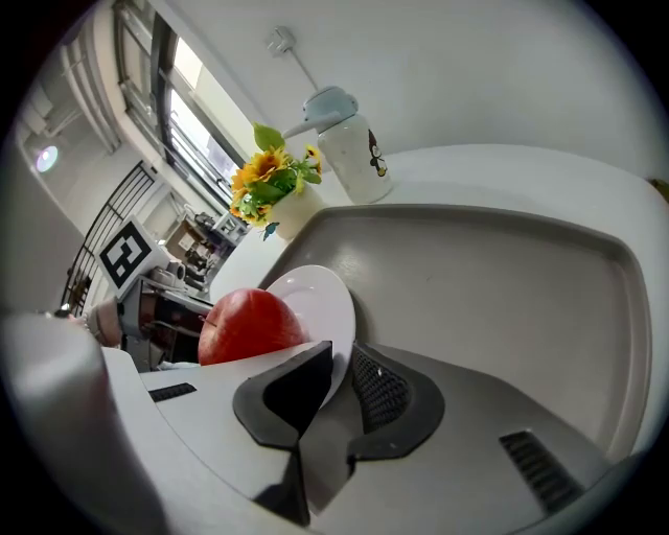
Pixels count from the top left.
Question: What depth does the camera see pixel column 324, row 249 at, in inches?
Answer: 8.1 inches.

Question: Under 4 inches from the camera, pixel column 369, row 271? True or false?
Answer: False.

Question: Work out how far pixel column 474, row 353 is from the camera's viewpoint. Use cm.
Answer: 7.0 centimetres.

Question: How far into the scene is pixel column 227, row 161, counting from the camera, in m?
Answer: 1.349 metres.

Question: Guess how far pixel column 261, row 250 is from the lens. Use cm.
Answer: 38.1 centimetres.

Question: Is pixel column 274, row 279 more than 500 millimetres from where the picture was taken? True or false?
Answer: False.

